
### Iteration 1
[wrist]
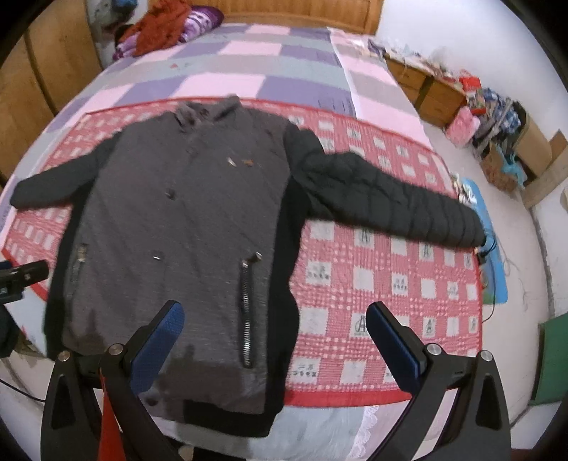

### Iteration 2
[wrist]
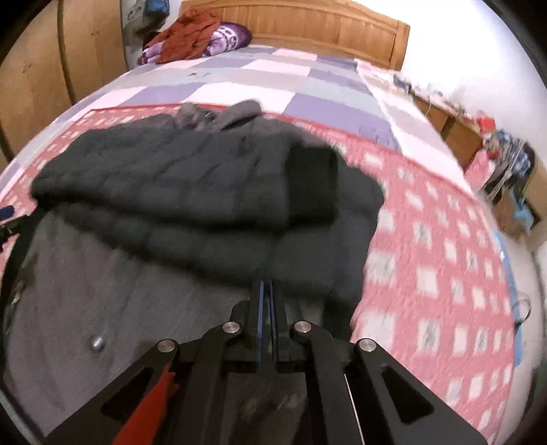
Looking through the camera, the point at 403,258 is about 24 cm away.
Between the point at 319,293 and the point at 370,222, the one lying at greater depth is the point at 370,222.
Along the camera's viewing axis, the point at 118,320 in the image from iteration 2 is 14 cm out.
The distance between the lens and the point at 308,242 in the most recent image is 16 cm.
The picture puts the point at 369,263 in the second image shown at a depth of 23 cm.
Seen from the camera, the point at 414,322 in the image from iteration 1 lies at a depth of 33 cm.
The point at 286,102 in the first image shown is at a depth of 57 cm.
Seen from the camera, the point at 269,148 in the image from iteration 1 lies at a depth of 42 cm.
